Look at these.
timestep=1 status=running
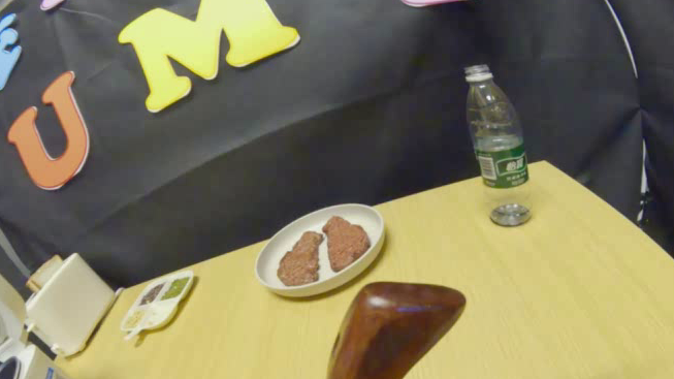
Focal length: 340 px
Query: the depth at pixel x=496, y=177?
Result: 35.6 cm.
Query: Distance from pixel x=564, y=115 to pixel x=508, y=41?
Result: About 21.7 cm apart.
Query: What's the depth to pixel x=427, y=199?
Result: 52.6 cm from the camera.
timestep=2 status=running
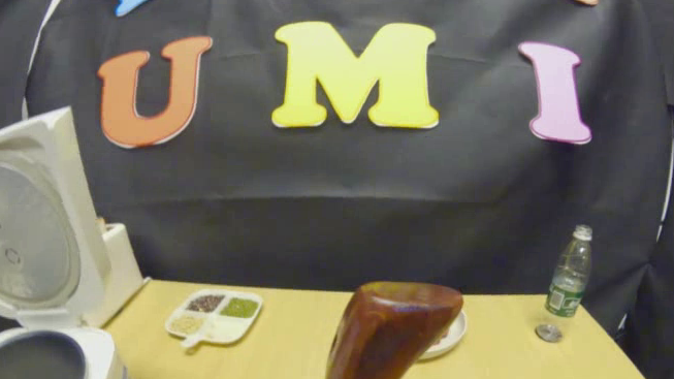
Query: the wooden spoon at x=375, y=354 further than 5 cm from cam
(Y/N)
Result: Y
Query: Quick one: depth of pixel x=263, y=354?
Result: The depth is 43.2 cm.
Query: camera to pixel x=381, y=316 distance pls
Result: Roughly 7.6 cm.
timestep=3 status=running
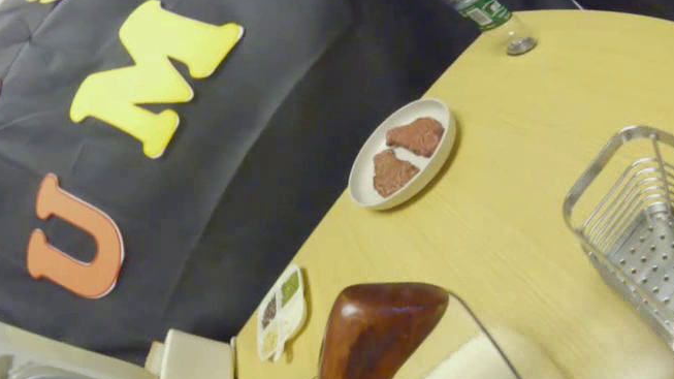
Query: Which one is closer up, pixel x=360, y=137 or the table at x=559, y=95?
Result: The table at x=559, y=95 is nearer.
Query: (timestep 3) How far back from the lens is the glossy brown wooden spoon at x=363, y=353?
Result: I'd estimate 7.4 cm.
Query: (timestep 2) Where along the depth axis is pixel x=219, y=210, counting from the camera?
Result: Approximately 72.1 cm.
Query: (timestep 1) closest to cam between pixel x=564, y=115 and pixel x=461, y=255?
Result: Pixel x=461, y=255 is closer.
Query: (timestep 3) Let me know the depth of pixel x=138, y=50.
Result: I'd estimate 57.4 cm.
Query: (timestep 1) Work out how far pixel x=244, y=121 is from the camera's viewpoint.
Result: 64.0 cm, roughly.
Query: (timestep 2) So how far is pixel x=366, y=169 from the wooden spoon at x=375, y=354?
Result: That's roughly 64.0 cm.
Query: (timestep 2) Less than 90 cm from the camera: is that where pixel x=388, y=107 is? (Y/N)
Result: Y
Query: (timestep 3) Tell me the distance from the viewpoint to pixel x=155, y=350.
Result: Looks like 52.3 cm.
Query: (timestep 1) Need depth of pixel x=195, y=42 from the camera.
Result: 60.0 cm, roughly.
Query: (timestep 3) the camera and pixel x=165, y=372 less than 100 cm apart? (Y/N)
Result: Y
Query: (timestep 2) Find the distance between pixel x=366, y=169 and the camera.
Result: It's about 70.7 cm away.
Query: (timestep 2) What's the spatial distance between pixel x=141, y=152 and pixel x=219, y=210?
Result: ~26.3 cm
